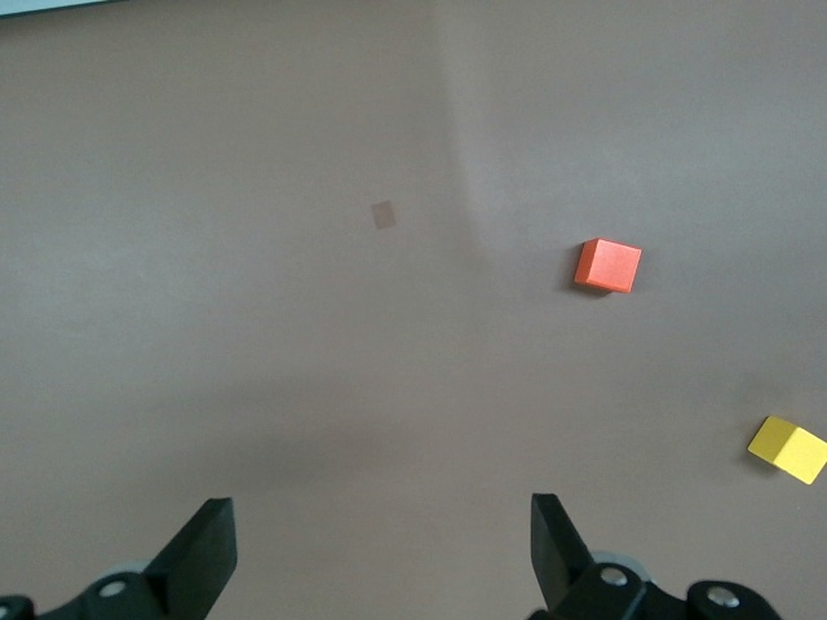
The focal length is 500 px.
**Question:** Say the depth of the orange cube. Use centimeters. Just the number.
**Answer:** 54.1

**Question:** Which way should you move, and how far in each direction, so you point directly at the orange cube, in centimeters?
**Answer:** right by 21.6 / up by 8.3

